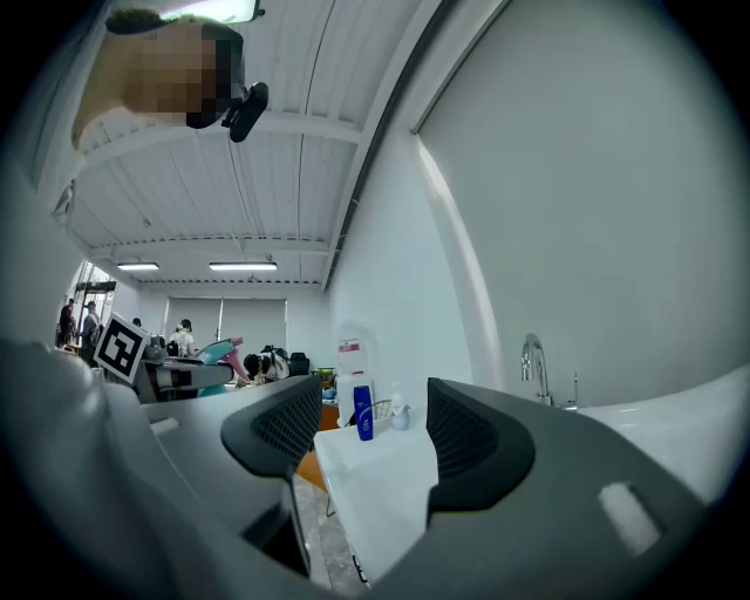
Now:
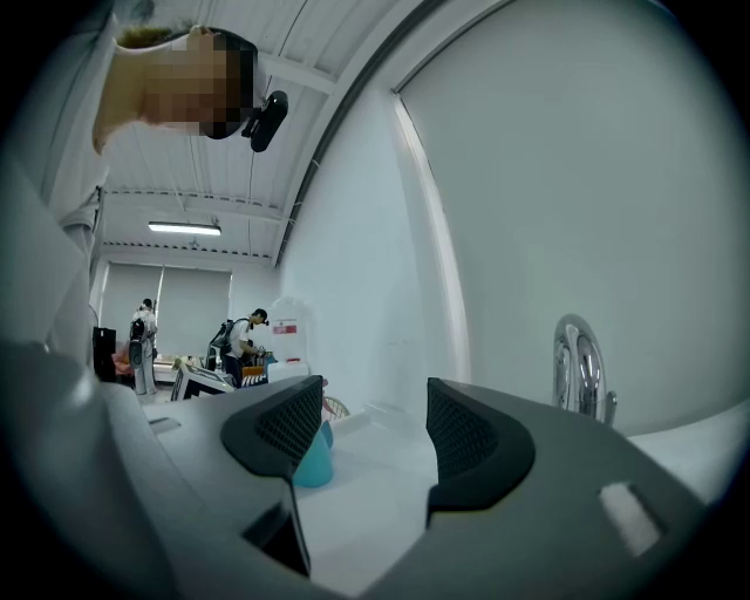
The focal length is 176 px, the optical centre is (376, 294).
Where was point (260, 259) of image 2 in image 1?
[310, 285]
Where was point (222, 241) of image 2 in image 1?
[276, 274]
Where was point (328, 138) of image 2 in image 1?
[362, 178]
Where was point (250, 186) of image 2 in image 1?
[298, 226]
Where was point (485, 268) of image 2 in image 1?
[507, 293]
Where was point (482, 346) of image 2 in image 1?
[509, 350]
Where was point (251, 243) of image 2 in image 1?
[302, 272]
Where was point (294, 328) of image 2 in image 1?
[357, 346]
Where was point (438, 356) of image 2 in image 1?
[477, 360]
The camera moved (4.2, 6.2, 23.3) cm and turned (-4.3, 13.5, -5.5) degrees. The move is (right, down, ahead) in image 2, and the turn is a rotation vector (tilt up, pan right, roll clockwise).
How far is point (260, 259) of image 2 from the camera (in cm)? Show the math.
Same point in image 1: (310, 285)
Lens distortion: too large to triangulate
Depth ≈ 353.3 cm
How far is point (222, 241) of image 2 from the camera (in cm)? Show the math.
Same point in image 1: (276, 274)
Lens distortion: too large to triangulate
Depth ≈ 270.8 cm
